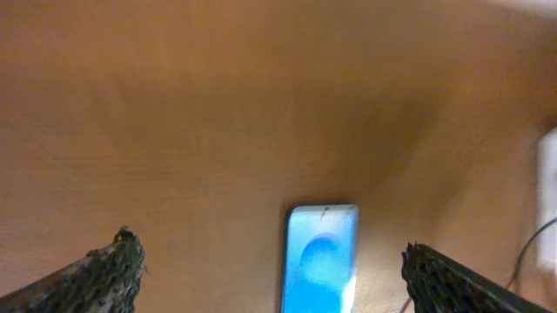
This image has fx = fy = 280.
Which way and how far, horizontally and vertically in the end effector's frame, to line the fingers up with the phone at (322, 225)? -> Right: 4 centimeters, down: 10 centimeters
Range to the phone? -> Approx. 26 centimeters
